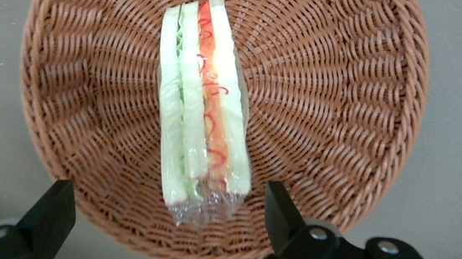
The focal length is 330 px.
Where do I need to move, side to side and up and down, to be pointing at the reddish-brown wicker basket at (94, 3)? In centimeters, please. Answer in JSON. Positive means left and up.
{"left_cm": 6.9, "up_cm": 9.8}
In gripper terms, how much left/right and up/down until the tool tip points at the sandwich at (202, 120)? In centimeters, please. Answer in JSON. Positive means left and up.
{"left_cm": -1.6, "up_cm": 2.8}
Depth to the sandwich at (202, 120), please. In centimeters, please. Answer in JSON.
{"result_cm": 17.9}
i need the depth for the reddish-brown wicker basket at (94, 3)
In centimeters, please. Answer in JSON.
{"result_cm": 26.0}
